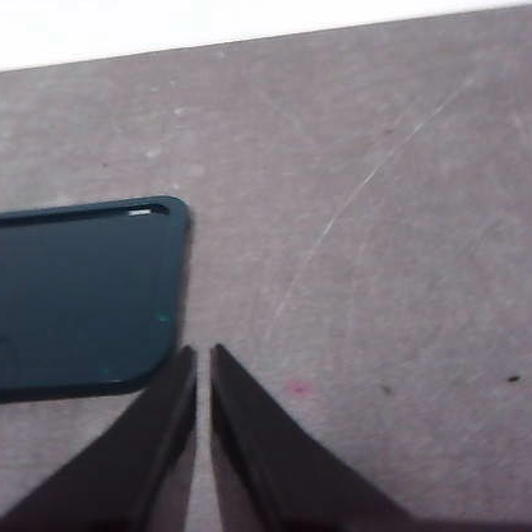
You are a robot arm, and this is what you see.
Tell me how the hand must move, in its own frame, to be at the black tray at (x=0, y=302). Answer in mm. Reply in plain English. In the end effector's own frame, reaching the black tray at (x=0, y=302) takes a move of 116mm to the left, 92mm down and 192mm forward.
